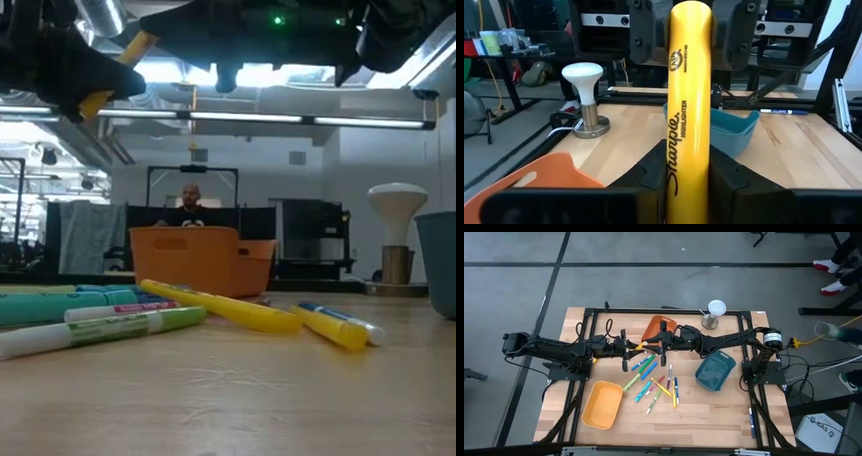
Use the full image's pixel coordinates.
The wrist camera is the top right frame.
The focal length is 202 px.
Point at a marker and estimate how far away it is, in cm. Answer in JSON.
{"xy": [688, 93], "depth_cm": 8.1}
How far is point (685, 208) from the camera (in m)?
0.077
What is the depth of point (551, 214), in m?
0.036
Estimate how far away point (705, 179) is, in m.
0.079
